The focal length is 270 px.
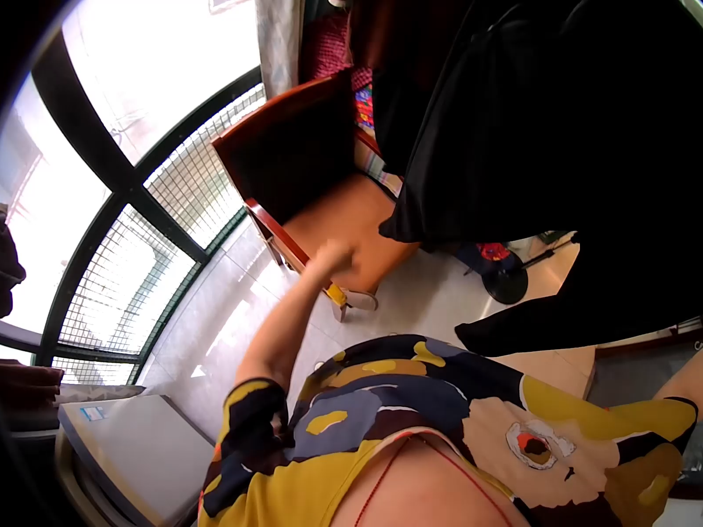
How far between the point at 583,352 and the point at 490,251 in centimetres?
120.7

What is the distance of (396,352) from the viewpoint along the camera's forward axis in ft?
1.733

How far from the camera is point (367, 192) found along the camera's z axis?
1.134 meters

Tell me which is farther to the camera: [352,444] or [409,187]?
[409,187]

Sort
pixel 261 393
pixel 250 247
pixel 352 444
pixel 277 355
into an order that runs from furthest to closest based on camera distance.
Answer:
pixel 250 247 > pixel 277 355 > pixel 261 393 > pixel 352 444

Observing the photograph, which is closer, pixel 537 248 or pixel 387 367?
pixel 387 367

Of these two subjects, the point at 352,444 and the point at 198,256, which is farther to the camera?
the point at 198,256

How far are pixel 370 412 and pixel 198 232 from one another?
1.348m

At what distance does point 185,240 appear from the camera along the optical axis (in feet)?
3.802

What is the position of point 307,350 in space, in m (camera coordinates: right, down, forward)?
(-0.247, 0.463, 1.400)

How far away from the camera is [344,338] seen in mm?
1376

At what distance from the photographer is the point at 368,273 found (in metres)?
1.022

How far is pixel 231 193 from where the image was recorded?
1.304 meters

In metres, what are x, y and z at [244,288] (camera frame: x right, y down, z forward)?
(-0.652, 0.145, 1.550)

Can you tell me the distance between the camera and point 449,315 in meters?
1.448

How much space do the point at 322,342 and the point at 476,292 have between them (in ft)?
3.098

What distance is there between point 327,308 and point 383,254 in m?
0.486

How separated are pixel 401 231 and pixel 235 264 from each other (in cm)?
116.0

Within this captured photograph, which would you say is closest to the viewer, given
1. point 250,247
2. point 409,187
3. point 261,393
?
point 261,393

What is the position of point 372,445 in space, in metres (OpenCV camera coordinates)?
(0.010, 0.131, 0.164)

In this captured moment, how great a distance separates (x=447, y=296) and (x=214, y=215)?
1376 mm

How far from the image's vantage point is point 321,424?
8.79 inches

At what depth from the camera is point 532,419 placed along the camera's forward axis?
0.661ft
